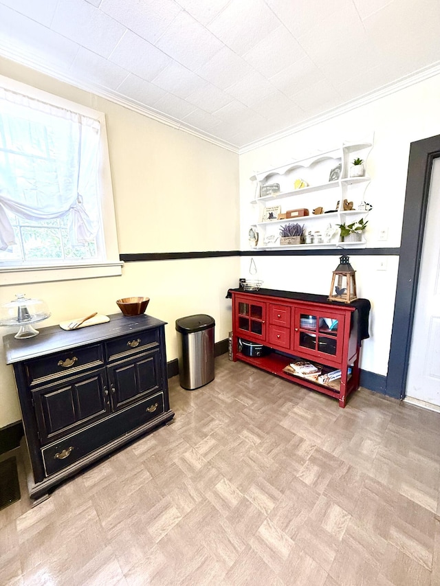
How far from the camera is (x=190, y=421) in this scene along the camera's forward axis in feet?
6.33

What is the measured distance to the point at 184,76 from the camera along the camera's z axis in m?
1.77

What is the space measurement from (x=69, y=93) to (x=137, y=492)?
274 cm

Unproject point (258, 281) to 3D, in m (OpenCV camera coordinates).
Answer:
(0.50, -0.15, 3.02)

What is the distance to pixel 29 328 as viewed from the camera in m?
1.63

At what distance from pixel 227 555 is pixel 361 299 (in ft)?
6.83

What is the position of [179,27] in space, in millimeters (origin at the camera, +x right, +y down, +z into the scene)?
(-233, -1544, 1375)

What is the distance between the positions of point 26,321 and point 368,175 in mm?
2889

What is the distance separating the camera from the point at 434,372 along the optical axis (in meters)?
2.01

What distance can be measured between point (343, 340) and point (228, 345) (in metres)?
1.57

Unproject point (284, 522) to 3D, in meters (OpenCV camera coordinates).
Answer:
(0.33, 1.16, 1.20)

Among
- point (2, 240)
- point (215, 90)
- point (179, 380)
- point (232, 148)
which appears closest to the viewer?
point (2, 240)

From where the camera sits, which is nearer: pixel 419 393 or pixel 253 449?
pixel 253 449

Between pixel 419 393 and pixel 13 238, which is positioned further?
pixel 419 393

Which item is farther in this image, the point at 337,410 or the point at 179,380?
the point at 179,380

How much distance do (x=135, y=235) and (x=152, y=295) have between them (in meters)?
0.60

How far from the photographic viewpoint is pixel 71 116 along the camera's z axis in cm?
175

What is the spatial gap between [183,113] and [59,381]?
2448mm

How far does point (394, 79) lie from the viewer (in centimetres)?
184

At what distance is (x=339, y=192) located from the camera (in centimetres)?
225

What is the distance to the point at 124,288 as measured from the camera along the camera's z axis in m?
2.19

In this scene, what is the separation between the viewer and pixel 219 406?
2.11 meters

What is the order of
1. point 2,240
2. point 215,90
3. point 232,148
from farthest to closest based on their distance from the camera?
point 232,148 > point 215,90 > point 2,240
